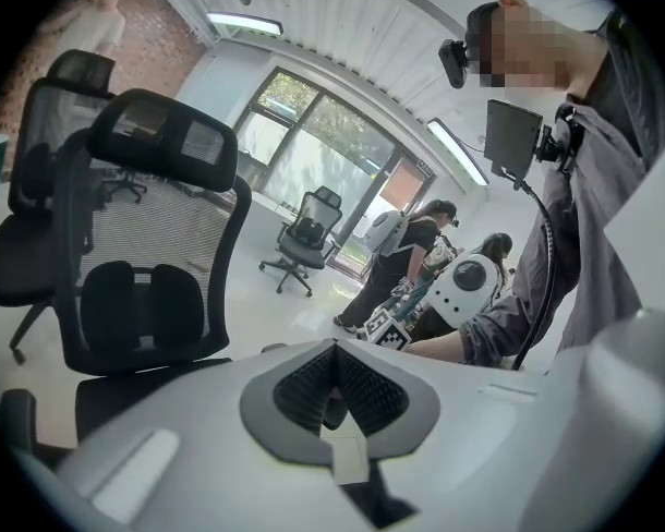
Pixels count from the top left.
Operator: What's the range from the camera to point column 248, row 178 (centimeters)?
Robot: It's about 241.9 centimeters away.
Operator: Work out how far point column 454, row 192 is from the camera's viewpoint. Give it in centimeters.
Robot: 252.2 centimeters.
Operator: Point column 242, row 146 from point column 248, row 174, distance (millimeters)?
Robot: About 515 millimeters, straight-line.
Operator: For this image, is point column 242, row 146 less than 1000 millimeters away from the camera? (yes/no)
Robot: No
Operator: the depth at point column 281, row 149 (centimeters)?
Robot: Point column 281, row 149 sits about 229.4 centimeters away.
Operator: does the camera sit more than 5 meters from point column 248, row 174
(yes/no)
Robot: No
